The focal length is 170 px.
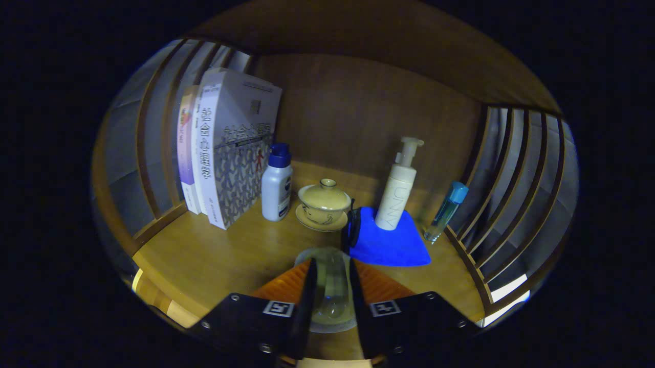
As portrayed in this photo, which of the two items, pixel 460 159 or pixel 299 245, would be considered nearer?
pixel 299 245

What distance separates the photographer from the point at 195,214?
21.5cm

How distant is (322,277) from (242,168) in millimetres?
207

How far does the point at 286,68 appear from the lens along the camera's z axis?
23.5 centimetres

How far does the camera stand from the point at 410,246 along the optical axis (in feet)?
0.766

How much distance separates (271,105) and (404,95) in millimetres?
244

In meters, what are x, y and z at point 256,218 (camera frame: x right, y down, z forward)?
(-0.128, 0.053, 0.257)

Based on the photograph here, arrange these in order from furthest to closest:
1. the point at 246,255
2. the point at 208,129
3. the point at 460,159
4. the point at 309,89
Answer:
the point at 460,159 > the point at 309,89 > the point at 246,255 > the point at 208,129

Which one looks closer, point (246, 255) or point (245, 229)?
point (246, 255)

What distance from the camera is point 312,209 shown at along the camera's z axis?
0.781 ft

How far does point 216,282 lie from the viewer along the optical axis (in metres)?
0.129

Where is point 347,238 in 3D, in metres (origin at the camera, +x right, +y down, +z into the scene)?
(0.022, 0.081, 0.239)

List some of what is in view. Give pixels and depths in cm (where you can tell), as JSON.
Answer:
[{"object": "countertop", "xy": [204, 255], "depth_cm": 15.8}, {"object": "clear glass", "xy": [330, 286]}]

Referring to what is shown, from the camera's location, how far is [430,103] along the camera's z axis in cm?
24.4

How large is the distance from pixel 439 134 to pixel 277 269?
0.388 meters

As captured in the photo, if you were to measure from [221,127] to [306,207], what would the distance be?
0.570ft

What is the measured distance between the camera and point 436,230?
27.0 cm

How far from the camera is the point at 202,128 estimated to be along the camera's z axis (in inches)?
5.43
